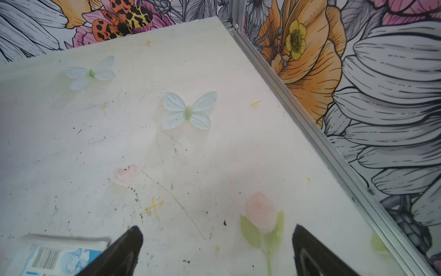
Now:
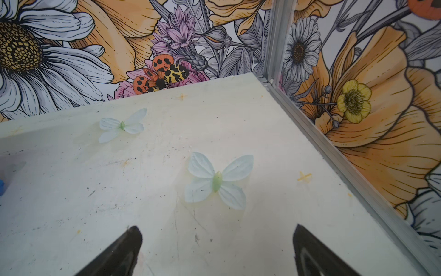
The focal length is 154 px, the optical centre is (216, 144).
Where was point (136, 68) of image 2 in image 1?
[92, 9]
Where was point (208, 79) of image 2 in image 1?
[173, 23]
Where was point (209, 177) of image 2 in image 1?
[181, 110]
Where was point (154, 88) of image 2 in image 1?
[116, 34]
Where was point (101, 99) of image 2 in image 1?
[58, 47]
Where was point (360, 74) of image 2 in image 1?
[300, 14]
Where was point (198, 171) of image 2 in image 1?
[172, 106]
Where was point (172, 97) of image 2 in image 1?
[139, 44]
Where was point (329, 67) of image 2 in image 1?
[280, 8]
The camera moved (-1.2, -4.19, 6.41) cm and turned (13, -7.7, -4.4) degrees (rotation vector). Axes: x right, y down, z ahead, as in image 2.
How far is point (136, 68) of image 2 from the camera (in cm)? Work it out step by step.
In image 1: (92, 9)
Lens distortion: small, but non-square pixels can throw off triangulation
Estimated depth ≈ 38.3 cm
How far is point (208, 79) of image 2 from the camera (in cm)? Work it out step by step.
In image 1: (173, 23)
Lens distortion: small, but non-square pixels can throw off triangulation
Estimated depth ≈ 44.3 cm
